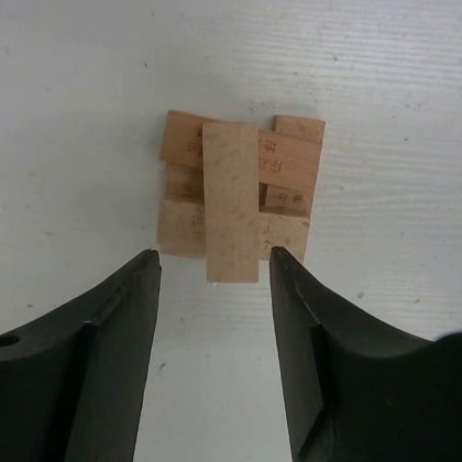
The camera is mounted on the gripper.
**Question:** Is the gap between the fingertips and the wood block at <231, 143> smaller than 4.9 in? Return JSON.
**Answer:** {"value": true}

